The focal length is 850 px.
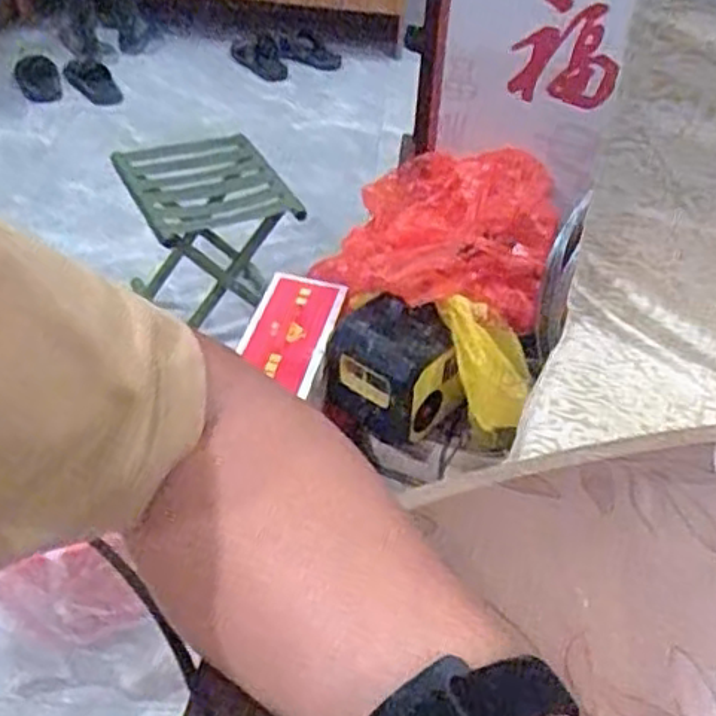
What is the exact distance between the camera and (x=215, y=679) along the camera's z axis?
0.287m

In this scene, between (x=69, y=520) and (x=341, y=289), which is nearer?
(x=69, y=520)

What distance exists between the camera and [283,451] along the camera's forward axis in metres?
0.303

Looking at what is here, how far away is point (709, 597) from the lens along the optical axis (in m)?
0.334

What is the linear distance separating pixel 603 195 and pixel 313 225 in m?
1.241

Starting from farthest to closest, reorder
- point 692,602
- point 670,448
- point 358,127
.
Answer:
point 358,127 > point 670,448 > point 692,602

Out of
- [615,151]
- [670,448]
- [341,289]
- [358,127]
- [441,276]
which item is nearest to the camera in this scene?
[670,448]

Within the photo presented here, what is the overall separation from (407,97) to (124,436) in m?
2.442

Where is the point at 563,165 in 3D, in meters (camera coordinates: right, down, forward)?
(0.344, -0.322, 1.392)

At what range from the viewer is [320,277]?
1.426 metres

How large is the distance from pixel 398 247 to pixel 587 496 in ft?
3.123

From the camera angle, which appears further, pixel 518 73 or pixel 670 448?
pixel 518 73

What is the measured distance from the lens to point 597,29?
4.013 feet

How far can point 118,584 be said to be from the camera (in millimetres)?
974

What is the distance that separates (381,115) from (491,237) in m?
1.402

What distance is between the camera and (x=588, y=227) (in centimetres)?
98.7

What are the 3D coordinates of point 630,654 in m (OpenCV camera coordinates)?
(0.103, 0.112, 0.313)

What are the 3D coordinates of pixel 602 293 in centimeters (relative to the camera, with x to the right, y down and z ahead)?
(30.0, -7.9, 101.9)

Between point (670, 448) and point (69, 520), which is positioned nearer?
point (69, 520)

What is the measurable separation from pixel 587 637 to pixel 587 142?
109.9 centimetres

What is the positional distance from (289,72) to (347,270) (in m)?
1.540

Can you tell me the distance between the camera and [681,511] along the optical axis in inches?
14.35

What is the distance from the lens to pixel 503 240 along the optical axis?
1.247 meters
